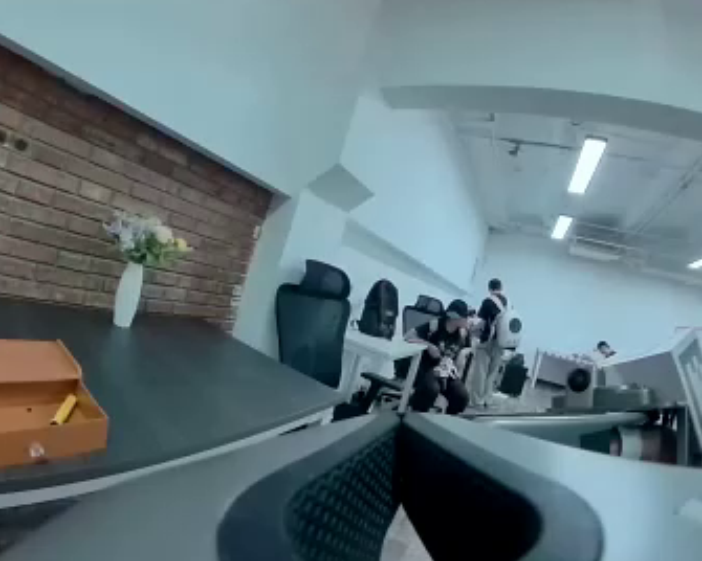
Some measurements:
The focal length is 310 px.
### Distance of point [229, 248] from the lens?
Options: 143 cm | 256 cm | 45 cm | 80 cm
143 cm

### Find which of point [116, 222] and point [399, 206] lies farther from the camera.
Options: point [116, 222] | point [399, 206]
point [399, 206]

### Find the depth of point [591, 103].
Options: 61 cm | 23 cm | 100 cm | 37 cm
100 cm

